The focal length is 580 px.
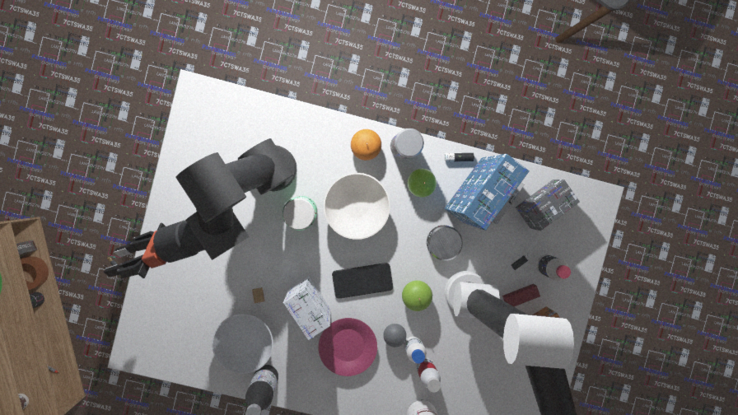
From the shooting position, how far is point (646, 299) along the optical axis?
7.448ft

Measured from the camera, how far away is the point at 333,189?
138.7 centimetres

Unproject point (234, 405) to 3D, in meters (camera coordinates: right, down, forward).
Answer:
(-0.508, 0.748, 2.199)

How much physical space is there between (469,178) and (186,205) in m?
0.684

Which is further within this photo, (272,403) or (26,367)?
(26,367)

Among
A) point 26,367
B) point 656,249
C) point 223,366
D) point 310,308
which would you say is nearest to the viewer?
point 310,308

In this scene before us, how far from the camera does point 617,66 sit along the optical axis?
2.220 meters

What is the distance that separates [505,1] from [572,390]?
1.517 meters

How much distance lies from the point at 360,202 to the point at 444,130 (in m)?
0.876

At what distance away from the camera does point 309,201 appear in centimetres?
131.2

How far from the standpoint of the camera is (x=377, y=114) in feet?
7.145

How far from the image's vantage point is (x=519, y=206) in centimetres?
142.8

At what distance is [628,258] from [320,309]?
1475mm

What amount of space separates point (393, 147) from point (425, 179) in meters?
0.107

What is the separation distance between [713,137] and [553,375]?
1.760m

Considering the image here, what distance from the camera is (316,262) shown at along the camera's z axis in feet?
4.679

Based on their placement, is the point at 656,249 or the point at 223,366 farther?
the point at 656,249

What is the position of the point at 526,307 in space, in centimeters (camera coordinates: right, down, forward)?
(39.6, 25.1, 146.1)

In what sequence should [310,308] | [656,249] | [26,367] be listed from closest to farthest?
[310,308], [26,367], [656,249]

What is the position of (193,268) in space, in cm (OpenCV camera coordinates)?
(-42.6, 14.7, 141.0)

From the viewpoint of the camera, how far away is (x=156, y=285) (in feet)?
4.616

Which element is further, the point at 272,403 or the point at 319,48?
the point at 319,48

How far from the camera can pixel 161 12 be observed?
2116mm
